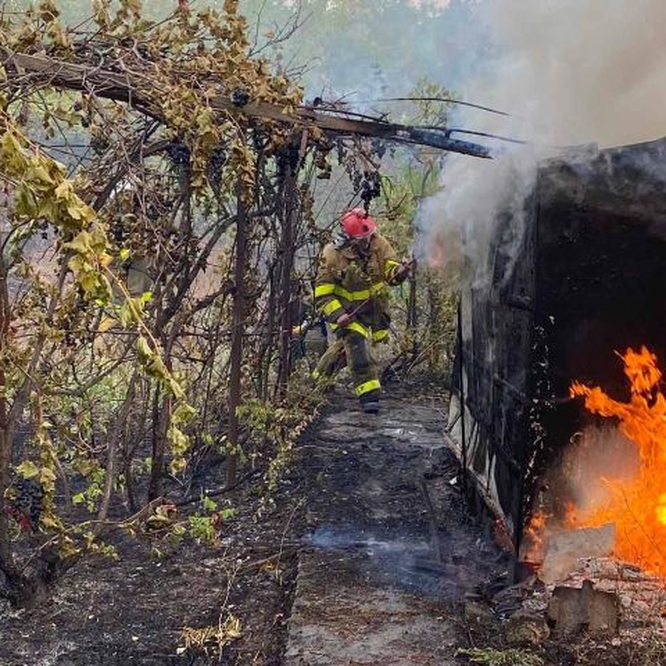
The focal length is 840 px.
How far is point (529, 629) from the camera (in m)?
4.359
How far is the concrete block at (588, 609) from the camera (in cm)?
427.3
